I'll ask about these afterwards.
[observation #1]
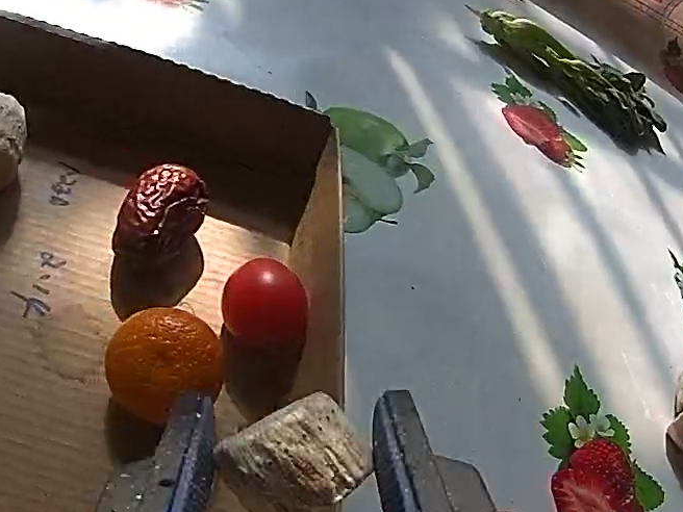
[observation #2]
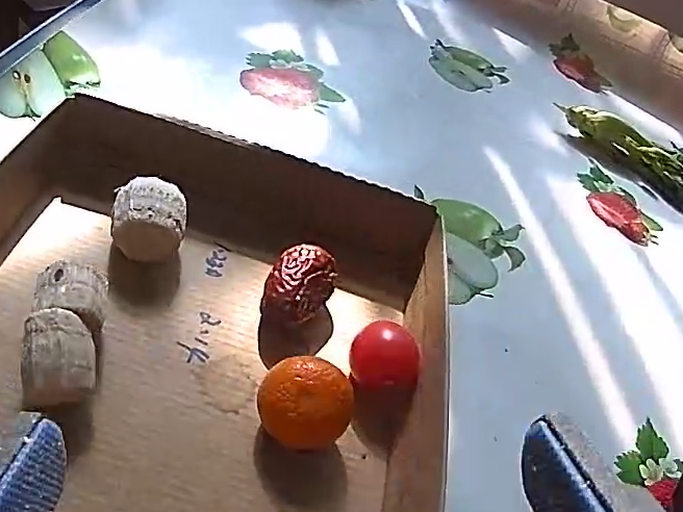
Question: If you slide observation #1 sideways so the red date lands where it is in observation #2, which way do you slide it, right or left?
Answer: right

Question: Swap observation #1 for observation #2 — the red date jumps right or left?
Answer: right

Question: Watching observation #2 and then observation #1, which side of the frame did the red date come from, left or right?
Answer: right

